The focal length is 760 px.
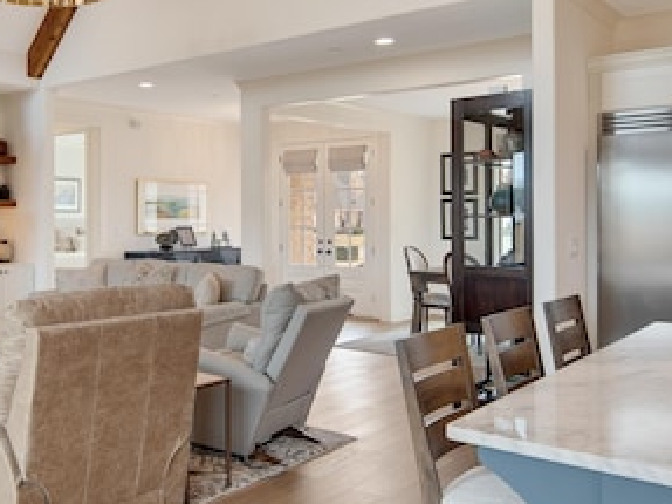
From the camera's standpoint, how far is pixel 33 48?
7.21 m

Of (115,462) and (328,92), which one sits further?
(328,92)

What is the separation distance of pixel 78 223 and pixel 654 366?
319 inches

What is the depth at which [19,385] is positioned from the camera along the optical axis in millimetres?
2576

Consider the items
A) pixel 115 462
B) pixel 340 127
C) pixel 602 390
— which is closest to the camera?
pixel 602 390

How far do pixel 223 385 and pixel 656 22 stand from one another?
143 inches

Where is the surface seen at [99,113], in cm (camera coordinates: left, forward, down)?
(295, 907, -172)

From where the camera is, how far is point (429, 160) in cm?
1083

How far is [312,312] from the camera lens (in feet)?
13.2

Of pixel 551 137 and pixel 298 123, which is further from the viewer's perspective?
pixel 298 123

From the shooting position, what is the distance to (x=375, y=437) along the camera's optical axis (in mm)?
4791

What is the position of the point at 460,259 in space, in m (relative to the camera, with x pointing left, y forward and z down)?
(-0.91, 6.12, 0.04)

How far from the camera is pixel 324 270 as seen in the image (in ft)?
33.9

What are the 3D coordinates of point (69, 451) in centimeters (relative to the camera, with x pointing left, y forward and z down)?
(98, 270, 73)

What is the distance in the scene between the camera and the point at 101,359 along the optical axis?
268 centimetres

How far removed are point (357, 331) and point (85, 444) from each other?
249 inches

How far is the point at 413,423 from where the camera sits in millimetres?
2123

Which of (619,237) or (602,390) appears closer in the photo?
(602,390)

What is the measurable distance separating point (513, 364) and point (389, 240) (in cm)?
726

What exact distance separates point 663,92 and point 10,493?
4.03 metres

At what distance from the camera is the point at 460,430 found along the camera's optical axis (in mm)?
1674

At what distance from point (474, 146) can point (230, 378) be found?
2.90m

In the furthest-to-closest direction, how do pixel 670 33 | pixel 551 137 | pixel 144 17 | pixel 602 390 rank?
pixel 144 17 → pixel 670 33 → pixel 551 137 → pixel 602 390
